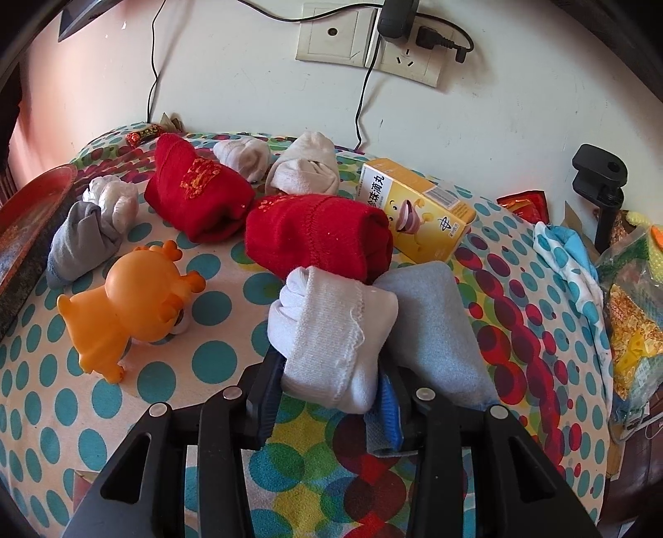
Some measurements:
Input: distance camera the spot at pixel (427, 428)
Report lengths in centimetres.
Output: ~6.0 cm
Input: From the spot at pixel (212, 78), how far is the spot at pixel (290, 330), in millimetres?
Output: ~377 mm
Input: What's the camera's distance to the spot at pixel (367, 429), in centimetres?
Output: ~10.0 cm
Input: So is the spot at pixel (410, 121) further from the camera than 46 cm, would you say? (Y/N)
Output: N
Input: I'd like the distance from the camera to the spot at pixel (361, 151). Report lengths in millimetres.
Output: ~298 mm
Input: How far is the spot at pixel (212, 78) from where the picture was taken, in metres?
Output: ~0.248 m
